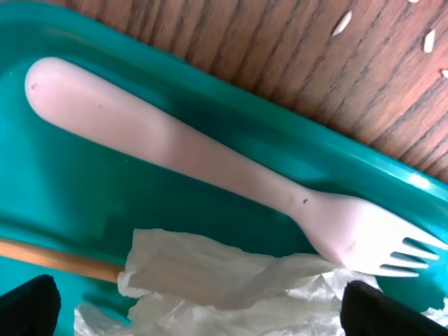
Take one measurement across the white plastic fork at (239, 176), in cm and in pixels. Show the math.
Actual size ~ 15.5 cm
Edge pixels: (28, 72), (423, 267)
Apparent size = sqrt((423 - 28)**2 + (267 - 72)**2) = 441 px
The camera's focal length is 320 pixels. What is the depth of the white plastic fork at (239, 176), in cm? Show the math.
Depth = focal length * actual size / apparent size = 320 * 15.5 / 441 = 11.2 cm
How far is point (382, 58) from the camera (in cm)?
9.6
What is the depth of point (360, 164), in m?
0.096
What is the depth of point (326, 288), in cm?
10.9
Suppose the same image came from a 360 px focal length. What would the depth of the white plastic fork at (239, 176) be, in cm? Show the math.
Depth = focal length * actual size / apparent size = 360 * 15.5 / 441 = 12.7 cm
